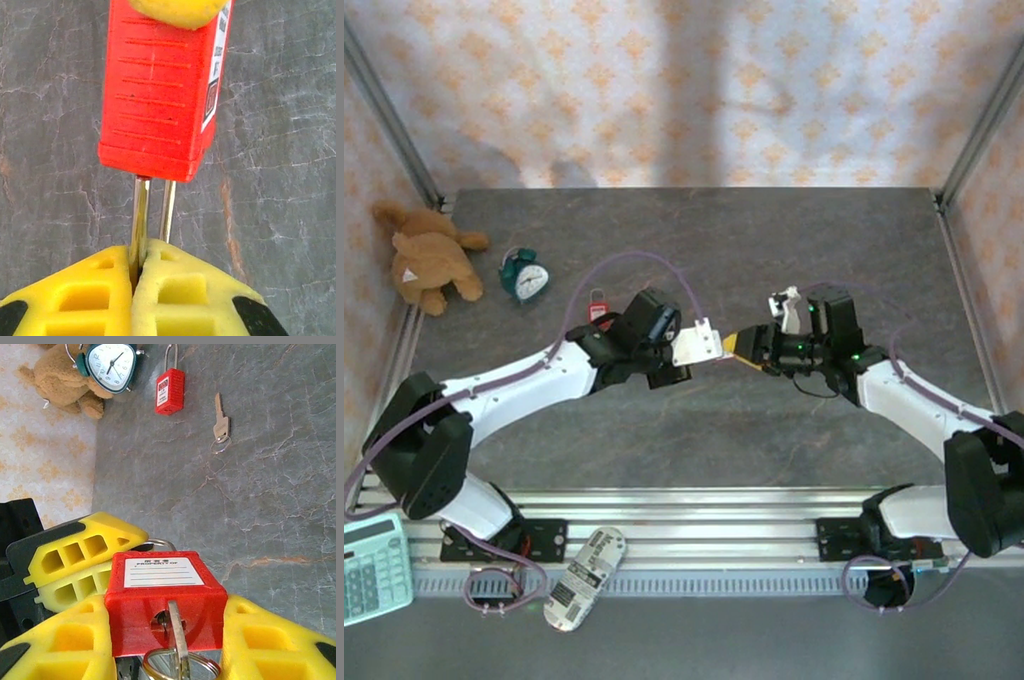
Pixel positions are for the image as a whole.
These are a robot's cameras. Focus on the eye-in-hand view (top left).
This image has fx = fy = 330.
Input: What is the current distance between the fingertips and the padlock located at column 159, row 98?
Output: roughly 54 millimetres
